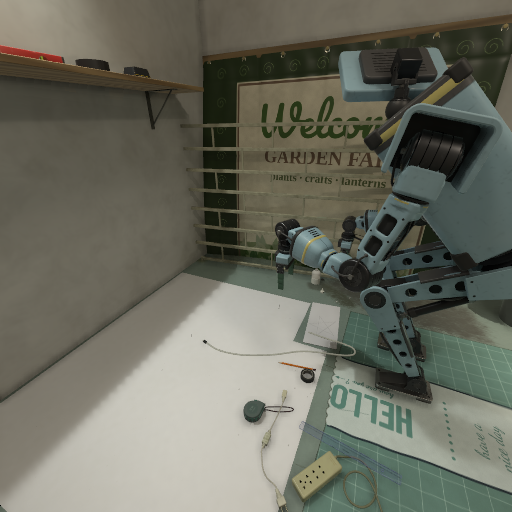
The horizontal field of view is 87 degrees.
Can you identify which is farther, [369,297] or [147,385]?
[147,385]

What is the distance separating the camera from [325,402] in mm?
1006

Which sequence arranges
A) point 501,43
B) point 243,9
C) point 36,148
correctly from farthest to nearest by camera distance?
point 243,9 > point 501,43 > point 36,148

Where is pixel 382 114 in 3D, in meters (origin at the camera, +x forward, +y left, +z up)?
(1.416, -0.669, 0.748)

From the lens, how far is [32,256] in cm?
105.1

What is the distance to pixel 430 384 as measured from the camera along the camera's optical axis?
1.064m

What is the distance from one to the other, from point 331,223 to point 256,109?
86.3cm

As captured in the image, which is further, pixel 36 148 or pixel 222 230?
pixel 222 230

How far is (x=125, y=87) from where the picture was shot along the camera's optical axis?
1237 mm

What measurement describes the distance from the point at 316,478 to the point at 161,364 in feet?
2.406

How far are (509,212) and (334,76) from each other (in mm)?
1205

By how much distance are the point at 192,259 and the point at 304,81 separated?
53.40 inches

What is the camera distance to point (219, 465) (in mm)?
825

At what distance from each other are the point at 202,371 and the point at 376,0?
1903 mm

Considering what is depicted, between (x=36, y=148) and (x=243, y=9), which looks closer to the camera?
(x=36, y=148)

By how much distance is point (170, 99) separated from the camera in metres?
1.548

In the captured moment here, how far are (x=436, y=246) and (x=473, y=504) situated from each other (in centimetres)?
75.6

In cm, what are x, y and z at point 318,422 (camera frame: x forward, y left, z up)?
(94.0, -21.9, -58.4)

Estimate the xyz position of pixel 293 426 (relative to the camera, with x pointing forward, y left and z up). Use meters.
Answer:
(0.926, -0.130, -0.590)

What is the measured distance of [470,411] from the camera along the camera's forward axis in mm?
963

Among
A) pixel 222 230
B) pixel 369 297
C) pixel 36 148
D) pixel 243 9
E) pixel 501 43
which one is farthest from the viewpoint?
pixel 222 230

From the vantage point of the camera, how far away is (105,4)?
113.5 centimetres

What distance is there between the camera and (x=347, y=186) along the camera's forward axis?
1.607 m
